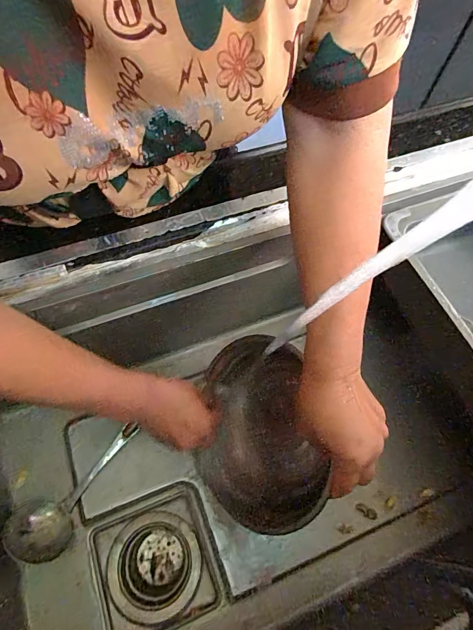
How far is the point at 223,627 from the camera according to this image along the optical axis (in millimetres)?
397

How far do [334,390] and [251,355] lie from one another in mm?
174

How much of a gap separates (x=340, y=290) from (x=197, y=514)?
36.5 cm

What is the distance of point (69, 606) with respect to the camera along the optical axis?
39.6 centimetres

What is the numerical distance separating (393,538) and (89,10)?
528mm

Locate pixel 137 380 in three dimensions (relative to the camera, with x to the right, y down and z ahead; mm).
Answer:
(-96, 64, 353)

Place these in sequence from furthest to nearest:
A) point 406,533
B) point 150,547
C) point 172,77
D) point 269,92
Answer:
point 150,547 → point 406,533 → point 269,92 → point 172,77

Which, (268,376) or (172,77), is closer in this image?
(172,77)

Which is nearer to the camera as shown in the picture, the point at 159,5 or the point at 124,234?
the point at 159,5

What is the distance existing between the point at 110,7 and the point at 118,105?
47mm

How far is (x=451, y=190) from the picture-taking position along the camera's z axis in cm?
38.6

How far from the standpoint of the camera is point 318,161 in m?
0.27

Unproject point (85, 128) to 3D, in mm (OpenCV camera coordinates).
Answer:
(-78, -96, 184)

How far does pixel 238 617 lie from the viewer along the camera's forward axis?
401 millimetres

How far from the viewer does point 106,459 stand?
0.44 m

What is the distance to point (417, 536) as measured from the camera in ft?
1.34

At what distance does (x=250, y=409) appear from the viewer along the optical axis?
0.46 metres

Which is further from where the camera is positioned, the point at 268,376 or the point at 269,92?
the point at 268,376

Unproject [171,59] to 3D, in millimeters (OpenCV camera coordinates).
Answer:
(-32, -125, 175)

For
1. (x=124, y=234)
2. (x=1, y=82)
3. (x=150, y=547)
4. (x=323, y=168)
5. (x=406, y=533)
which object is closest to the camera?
(x=1, y=82)

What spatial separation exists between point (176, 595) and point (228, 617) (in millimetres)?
63

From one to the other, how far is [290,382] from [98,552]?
303mm

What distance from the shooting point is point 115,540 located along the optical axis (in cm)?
43.6
